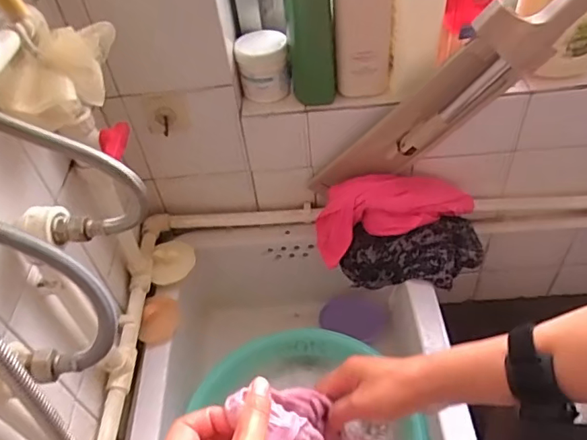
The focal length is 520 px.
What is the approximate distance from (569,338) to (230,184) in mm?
530

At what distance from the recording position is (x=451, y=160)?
0.776 m

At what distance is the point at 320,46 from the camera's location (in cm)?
65.7

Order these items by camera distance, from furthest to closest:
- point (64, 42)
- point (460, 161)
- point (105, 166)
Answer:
point (460, 161), point (64, 42), point (105, 166)

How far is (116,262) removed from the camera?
0.695 metres

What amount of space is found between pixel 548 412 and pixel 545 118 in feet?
1.457

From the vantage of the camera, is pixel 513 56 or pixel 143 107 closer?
pixel 513 56

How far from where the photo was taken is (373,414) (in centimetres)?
47.5

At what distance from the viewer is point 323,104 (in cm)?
69.8

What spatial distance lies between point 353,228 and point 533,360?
0.383 metres

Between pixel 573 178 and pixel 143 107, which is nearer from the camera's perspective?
pixel 143 107

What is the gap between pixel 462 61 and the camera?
0.611 m

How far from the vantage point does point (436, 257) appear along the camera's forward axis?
735mm

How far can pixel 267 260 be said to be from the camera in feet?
2.760

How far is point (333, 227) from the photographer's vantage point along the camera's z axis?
75.4 centimetres

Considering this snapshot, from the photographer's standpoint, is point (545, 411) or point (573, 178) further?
point (573, 178)

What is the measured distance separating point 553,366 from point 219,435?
0.835ft

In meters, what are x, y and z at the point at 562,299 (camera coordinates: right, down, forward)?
(0.544, 0.161, 1.049)

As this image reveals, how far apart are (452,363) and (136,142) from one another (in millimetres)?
517

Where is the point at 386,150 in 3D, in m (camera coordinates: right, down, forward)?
(0.132, -0.098, 0.732)

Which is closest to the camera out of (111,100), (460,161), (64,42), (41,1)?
(64,42)

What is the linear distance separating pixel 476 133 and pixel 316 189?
0.810 ft

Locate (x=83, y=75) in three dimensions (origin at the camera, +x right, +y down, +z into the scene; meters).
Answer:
(-0.191, -0.132, 0.473)
